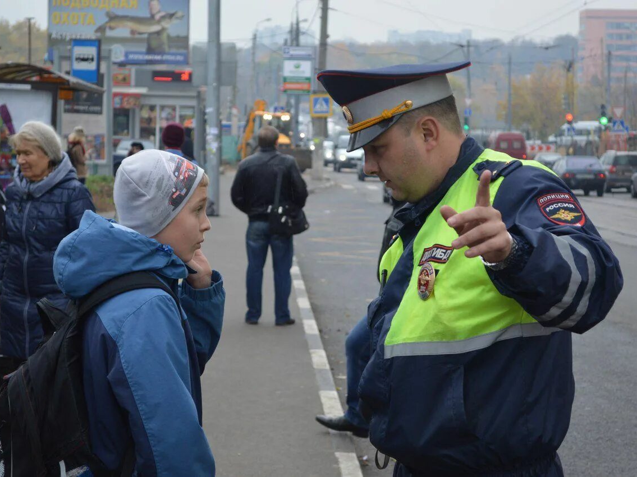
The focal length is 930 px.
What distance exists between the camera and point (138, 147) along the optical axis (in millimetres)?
14592

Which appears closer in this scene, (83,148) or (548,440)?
(548,440)

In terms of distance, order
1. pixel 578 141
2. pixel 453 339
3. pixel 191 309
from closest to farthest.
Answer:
pixel 453 339
pixel 191 309
pixel 578 141

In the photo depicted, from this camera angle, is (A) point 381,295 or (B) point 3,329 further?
(B) point 3,329

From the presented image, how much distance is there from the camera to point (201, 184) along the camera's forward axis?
2.67 metres

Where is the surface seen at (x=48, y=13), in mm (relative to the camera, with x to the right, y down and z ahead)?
(-9959, -8302, 34092)

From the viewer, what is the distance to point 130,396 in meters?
2.25

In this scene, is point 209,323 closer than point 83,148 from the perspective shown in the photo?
Yes

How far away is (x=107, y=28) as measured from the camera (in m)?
35.0

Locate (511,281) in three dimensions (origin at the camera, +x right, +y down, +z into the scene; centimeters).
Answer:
(43, 9, 204)

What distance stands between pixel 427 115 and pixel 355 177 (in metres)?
46.0

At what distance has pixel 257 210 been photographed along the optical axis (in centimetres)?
945

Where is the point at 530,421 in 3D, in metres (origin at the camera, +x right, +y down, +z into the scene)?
(0.52, 0.45, 2.28)

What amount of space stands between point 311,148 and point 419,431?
45.9 meters

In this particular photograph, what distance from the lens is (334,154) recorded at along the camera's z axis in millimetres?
57285

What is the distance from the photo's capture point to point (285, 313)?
9429 mm

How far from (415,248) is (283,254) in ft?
23.1

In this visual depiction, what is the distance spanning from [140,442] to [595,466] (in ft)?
12.4

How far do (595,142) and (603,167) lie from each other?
3366 centimetres

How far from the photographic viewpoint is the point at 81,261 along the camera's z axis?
2.38m

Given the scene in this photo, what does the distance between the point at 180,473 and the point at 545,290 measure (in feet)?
3.26

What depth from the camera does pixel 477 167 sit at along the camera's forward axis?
2419mm

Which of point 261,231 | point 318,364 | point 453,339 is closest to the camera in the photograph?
point 453,339
